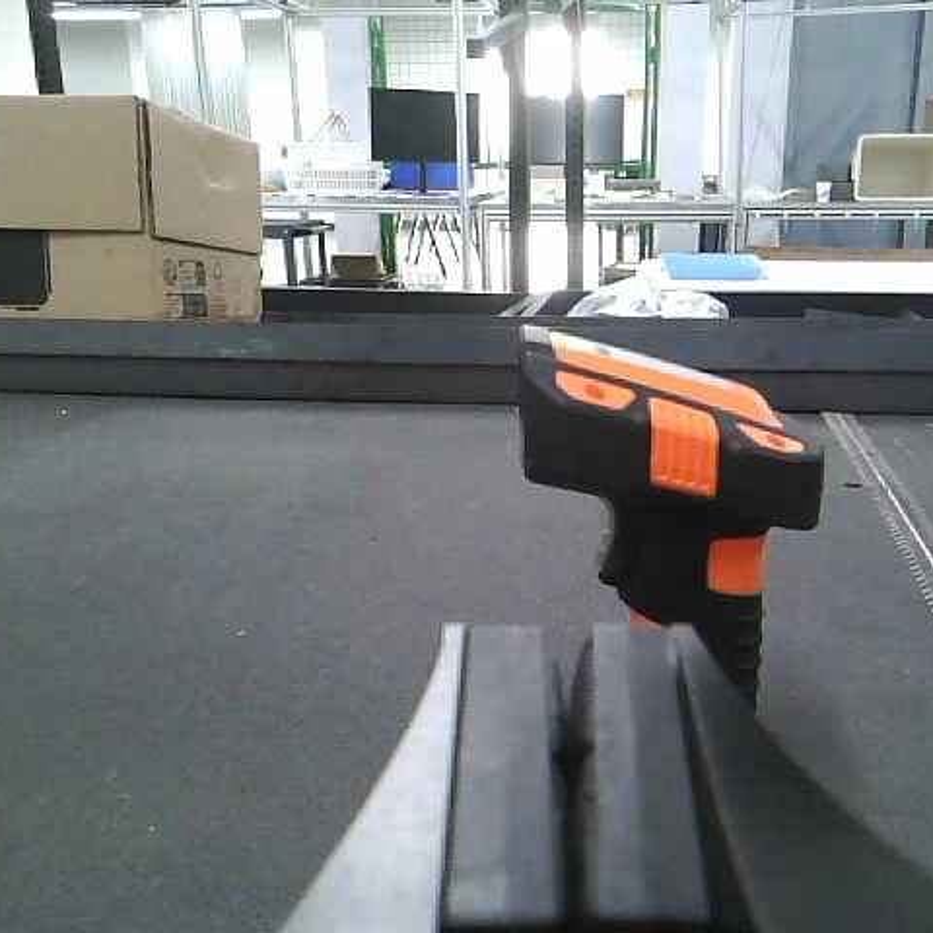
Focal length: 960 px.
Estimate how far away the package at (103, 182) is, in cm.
94.3
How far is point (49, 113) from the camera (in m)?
0.951
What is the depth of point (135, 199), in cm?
96.2
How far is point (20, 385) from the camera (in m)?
1.001
